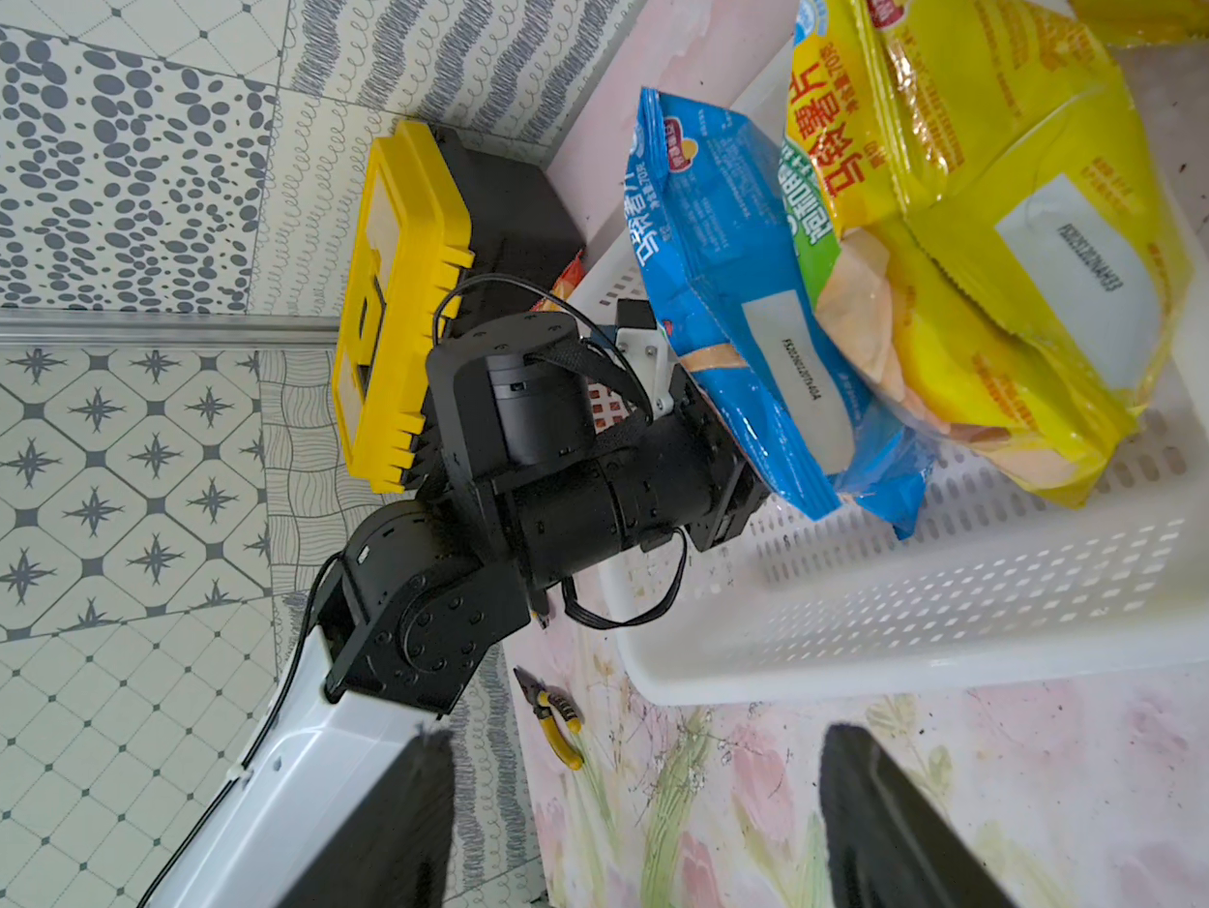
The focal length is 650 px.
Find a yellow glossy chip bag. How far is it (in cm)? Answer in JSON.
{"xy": [964, 154], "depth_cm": 19.0}
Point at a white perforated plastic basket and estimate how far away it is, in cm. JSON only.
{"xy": [1022, 590], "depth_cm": 27.0}
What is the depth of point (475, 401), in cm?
28.9
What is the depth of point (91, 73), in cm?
52.8
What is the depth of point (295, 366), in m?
0.910
